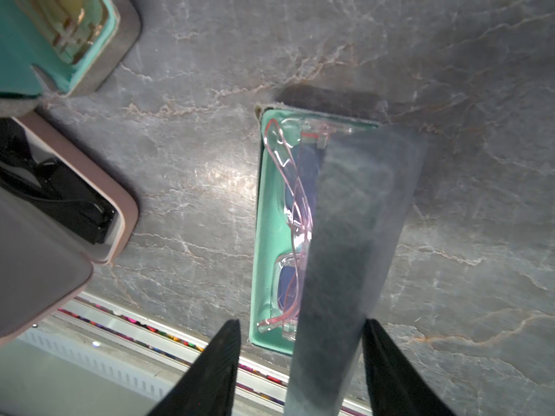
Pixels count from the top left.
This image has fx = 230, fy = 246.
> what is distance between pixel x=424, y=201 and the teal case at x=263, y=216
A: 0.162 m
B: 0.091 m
B
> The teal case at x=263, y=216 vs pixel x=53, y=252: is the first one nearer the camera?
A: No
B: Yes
B
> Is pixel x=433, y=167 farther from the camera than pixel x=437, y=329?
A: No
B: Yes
A
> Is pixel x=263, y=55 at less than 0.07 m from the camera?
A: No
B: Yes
A
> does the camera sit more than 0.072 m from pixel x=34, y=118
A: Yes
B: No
A
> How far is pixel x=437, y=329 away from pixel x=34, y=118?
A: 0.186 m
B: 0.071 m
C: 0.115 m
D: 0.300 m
D
